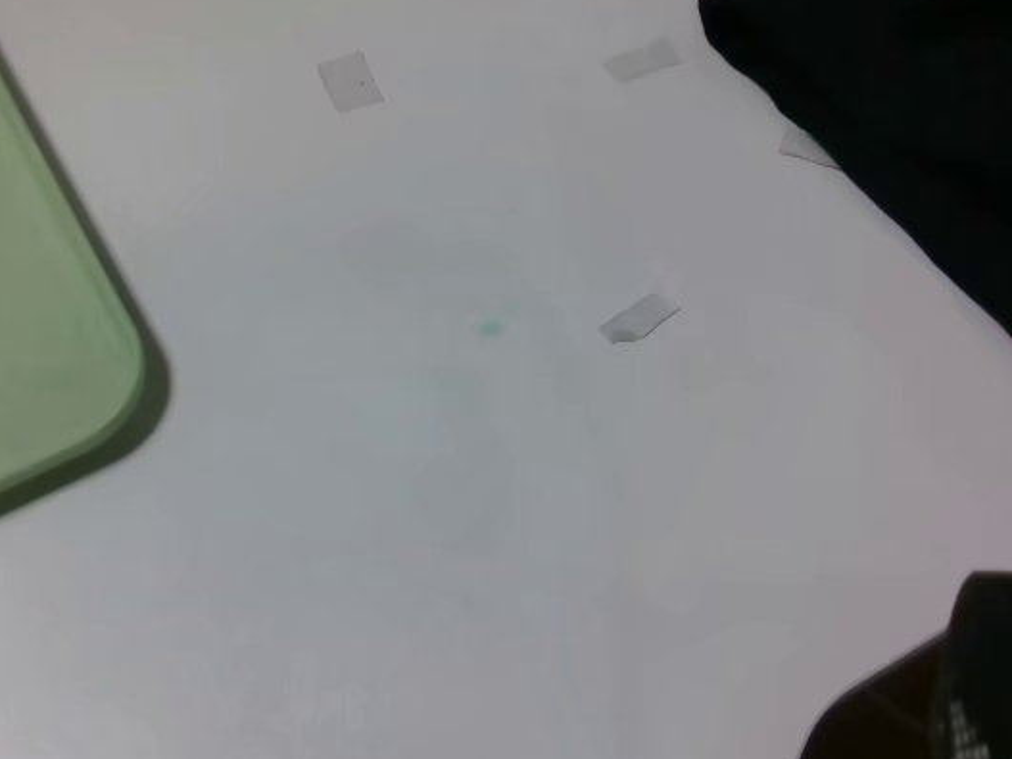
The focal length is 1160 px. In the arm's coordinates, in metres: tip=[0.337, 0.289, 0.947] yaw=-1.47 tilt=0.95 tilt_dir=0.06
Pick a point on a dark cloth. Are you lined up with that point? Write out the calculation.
Dark cloth: pixel (872, 29)
Spot straight below the gripper: below the image
Gap right in the image ≈ 0.194 m
Gap up in the image ≈ 0.323 m
Image right, in the arm's axes = (cos(yaw), sin(yaw)) = (cos(-1.47), sin(-1.47)) = (0.101, -0.995)
Image up, in the arm's axes = (-sin(yaw), cos(yaw)) = (0.995, 0.101)
Move = gap right × image right + gap up × image up = 0.194 × (0.101, -0.995) + 0.323 × (0.995, 0.101) = (0.341, -0.160) m
Goal = tip + move = (0.337, 0.289) + (0.341, -0.160) = (0.678, 0.129) m
Length of the move = √(0.341² + (-0.160)²) = 0.377 m
Lined up (within 0.02 m)? 0.377 ≥ 0.02, so no
